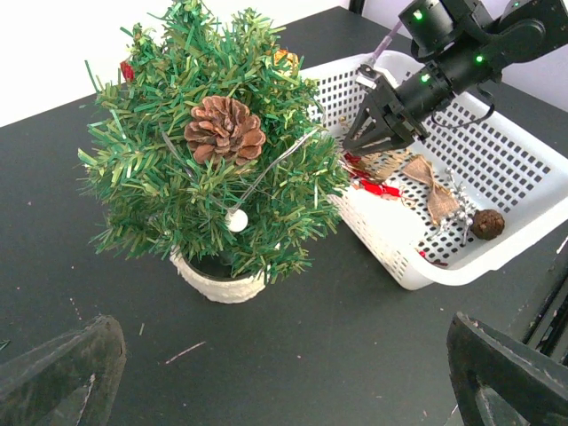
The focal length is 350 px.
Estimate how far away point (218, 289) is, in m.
0.348
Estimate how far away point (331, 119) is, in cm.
55.4
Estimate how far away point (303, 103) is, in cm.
21.4
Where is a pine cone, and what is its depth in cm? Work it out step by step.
Location: (224, 130)
Edges: (185, 129), (261, 131)
Size in pixels = √((261 − 185)² + (131 − 129)²) = 76 px
True size ≈ 4.2 cm
Depth = focal length × true size ÷ size in pixels = 350 × 4.2 ÷ 76 = 19.3 cm
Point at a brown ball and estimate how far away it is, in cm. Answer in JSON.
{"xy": [488, 226], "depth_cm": 41.6}
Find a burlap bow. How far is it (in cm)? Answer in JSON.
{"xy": [442, 204], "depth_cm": 46.3}
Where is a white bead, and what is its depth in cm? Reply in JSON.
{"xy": [237, 221], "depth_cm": 23.0}
